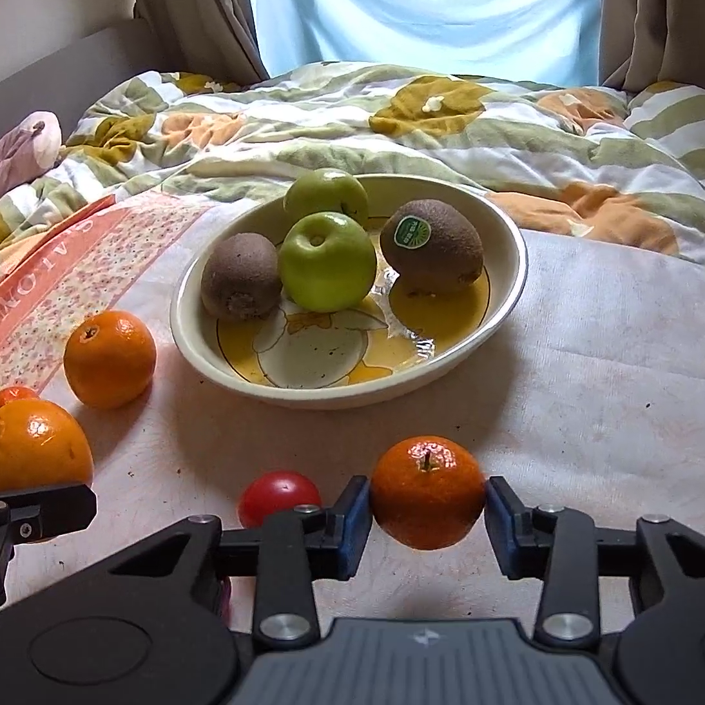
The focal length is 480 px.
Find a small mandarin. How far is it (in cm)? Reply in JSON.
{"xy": [428, 492], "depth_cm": 12.6}
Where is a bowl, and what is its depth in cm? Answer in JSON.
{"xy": [508, 287], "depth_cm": 23.2}
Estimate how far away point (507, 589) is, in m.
0.168
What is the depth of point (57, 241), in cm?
37.4
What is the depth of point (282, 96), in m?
1.114
